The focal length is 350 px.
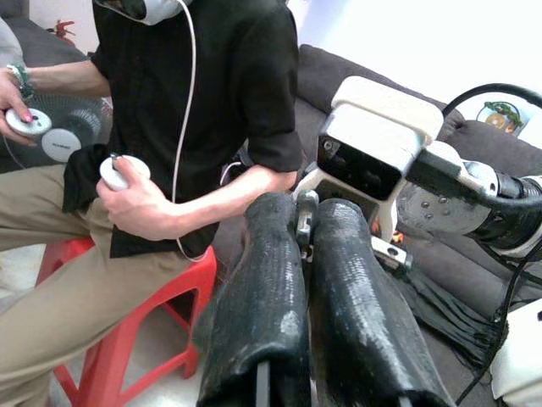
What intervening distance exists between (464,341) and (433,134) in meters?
0.854

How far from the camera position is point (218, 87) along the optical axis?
1.675 feet

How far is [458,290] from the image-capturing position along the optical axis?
963 mm

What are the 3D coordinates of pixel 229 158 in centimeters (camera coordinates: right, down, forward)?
(-7.8, -8.1, 61.9)

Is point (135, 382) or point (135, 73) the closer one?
point (135, 73)

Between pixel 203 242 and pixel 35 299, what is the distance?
27.9cm

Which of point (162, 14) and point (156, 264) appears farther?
point (156, 264)

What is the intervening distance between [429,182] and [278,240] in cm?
11.8

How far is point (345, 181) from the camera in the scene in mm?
170

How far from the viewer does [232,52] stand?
48.4 centimetres

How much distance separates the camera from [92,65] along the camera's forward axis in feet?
2.254

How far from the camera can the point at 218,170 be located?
0.613 meters

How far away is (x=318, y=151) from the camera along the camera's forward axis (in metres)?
0.159

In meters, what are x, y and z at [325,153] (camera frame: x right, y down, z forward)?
(0.024, -0.023, 0.158)

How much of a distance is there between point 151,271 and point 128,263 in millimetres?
44

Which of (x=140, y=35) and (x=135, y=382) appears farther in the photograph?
(x=135, y=382)

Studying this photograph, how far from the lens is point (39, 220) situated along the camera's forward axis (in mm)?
632
